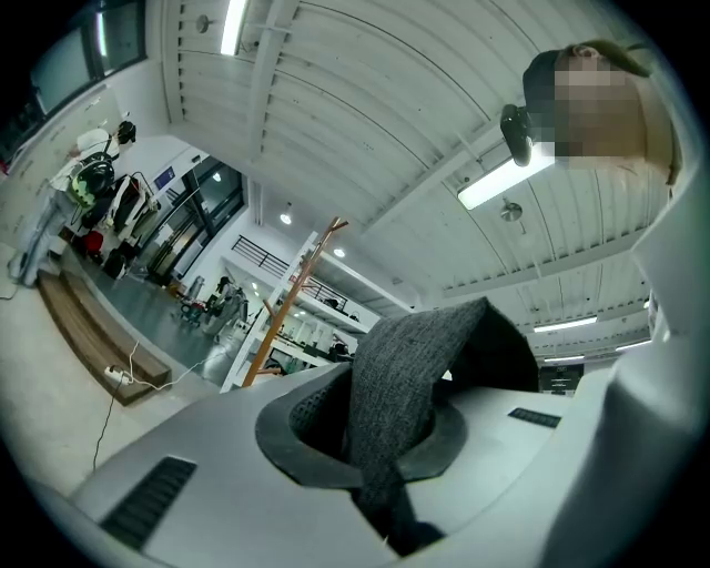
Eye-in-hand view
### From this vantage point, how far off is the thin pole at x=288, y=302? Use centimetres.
63.2 centimetres or so.

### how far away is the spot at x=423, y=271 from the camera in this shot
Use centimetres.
Close to 279.0 centimetres.

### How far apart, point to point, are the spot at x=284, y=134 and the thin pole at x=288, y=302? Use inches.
approx 79.8 inches

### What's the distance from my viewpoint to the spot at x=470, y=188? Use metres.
Its depth is about 1.096 metres.

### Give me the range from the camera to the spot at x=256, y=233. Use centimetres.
I'd estimate 638.0 centimetres.

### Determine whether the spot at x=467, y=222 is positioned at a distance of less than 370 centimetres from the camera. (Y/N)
Y

